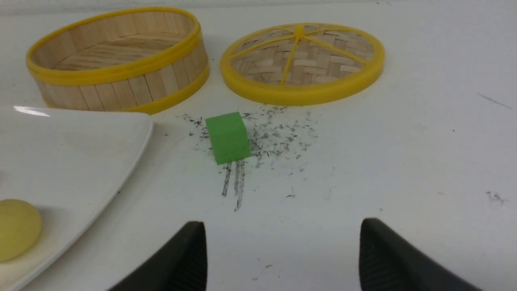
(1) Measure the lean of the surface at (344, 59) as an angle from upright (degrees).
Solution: 77
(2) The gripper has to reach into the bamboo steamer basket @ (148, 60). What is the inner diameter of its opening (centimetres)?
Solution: 21.7
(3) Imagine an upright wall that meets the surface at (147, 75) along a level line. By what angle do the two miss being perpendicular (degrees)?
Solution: 90
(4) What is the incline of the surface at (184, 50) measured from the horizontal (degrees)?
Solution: 86
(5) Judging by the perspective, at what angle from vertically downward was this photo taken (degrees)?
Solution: 53
